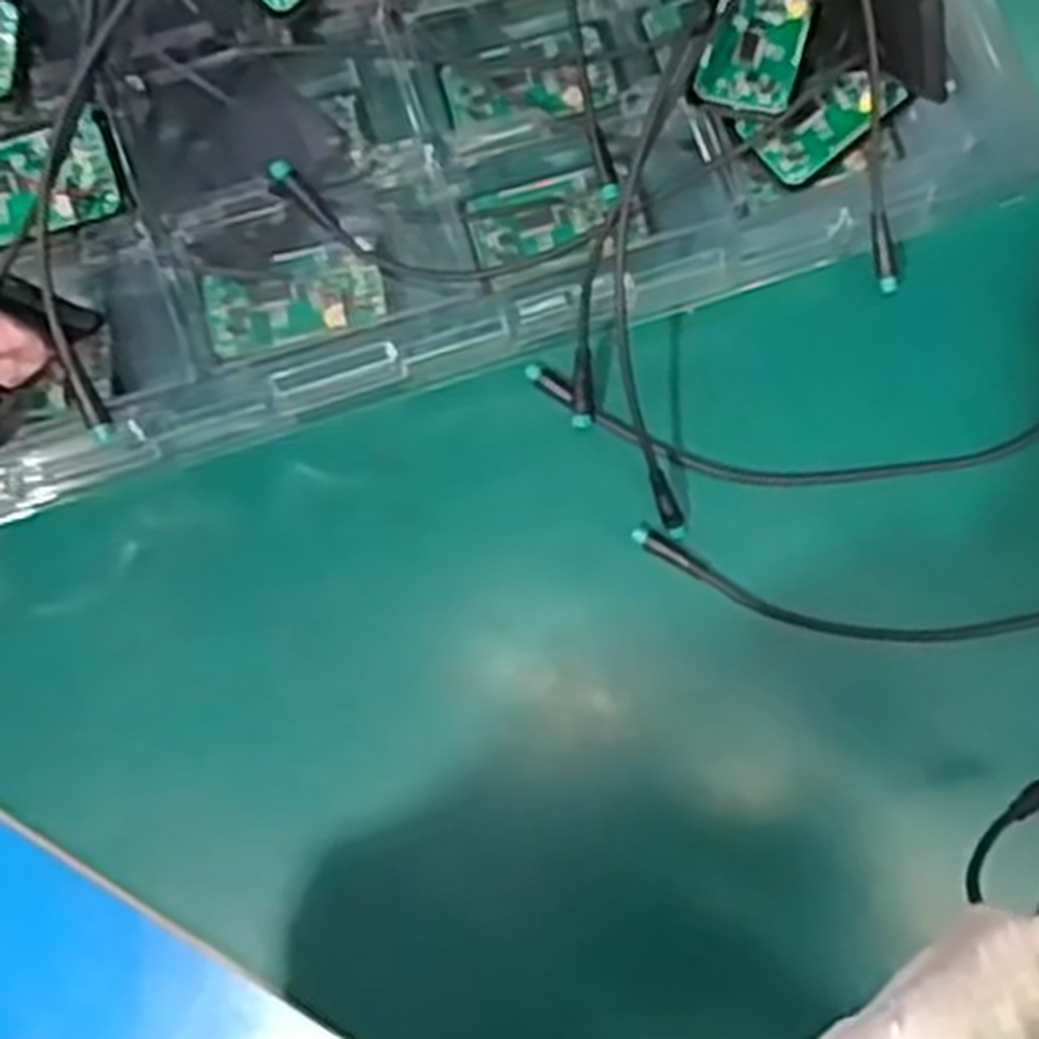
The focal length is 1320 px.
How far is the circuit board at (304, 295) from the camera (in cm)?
56.8
